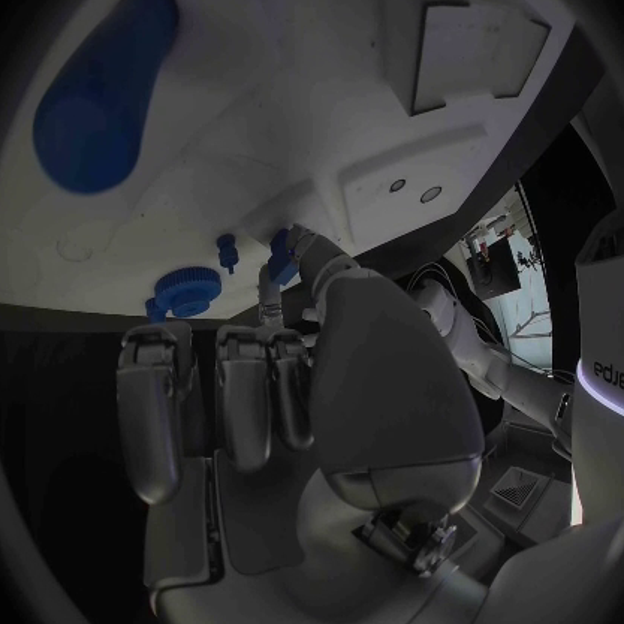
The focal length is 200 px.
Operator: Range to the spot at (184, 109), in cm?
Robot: 4 centimetres
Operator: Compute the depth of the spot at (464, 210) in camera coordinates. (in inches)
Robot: 9 inches
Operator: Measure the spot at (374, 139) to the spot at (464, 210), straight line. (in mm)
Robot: 253 millimetres
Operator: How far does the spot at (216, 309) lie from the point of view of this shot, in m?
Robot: 0.26 metres
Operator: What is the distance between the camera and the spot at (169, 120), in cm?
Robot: 4 centimetres
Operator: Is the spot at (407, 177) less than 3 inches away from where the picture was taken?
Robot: no
